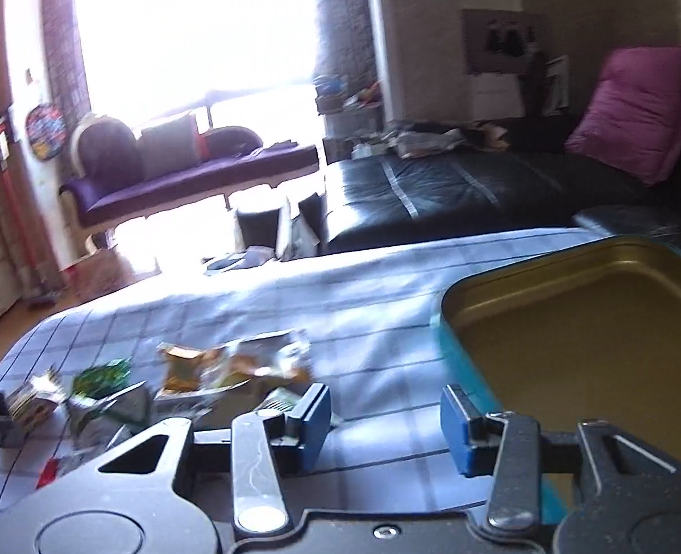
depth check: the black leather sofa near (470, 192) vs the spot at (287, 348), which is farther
Farther: the black leather sofa near (470, 192)
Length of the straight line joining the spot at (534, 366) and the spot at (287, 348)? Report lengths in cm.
The distance is about 15.6 cm.
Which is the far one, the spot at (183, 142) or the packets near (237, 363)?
The spot at (183, 142) is further away.
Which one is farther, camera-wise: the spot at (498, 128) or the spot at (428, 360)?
I'd go with the spot at (498, 128).
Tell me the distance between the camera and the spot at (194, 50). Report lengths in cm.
Estimated at 239.9 cm.
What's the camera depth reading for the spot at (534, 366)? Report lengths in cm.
Approximately 23.3 cm.
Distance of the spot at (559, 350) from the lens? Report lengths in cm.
The spot at (559, 350) sits about 24.0 cm away.
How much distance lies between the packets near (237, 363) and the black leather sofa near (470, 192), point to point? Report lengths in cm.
Approximately 111.0 cm.
